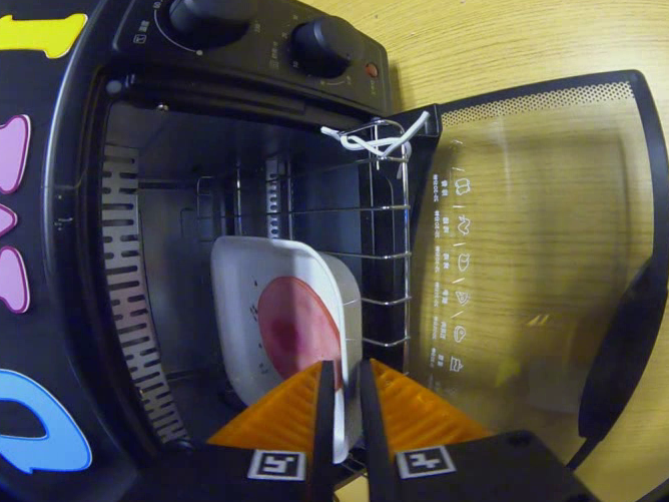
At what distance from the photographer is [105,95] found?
0.085 meters

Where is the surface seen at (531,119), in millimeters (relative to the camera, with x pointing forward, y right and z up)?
(145, 110, 82)

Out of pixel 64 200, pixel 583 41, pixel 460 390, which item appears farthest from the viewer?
pixel 460 390

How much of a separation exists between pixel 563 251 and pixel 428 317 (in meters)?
0.102

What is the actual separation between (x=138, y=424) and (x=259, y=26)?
0.210m

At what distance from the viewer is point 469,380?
0.193m

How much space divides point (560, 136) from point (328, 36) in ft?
0.440

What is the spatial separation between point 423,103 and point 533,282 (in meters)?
0.148

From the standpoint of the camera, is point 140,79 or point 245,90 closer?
point 140,79

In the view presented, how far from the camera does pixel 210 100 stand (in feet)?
0.374

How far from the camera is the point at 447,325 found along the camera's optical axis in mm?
202

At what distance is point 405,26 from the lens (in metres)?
0.186

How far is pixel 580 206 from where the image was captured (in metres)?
0.135

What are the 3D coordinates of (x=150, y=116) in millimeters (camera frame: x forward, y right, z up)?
(112, -79, 63)

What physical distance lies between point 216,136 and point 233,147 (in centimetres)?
2.8

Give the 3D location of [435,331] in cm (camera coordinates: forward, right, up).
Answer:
(20.8, 6.7, -6.3)

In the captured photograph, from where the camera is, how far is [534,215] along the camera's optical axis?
15.5 centimetres

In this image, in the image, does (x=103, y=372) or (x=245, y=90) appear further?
(x=245, y=90)

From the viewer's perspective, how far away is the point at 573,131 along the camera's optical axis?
0.129 metres

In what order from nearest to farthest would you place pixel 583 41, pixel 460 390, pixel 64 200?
pixel 64 200, pixel 583 41, pixel 460 390

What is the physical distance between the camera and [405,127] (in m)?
0.151

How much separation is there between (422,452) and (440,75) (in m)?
0.228
